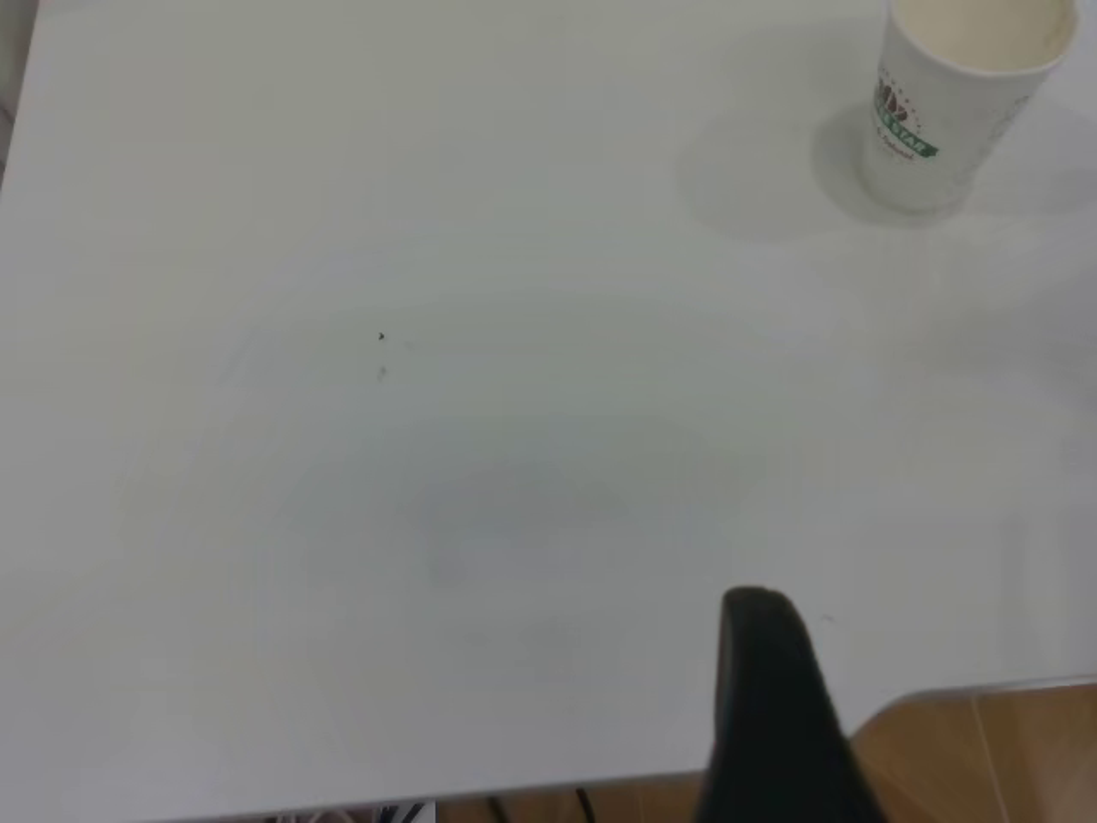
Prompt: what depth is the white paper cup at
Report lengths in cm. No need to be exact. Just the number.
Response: 47

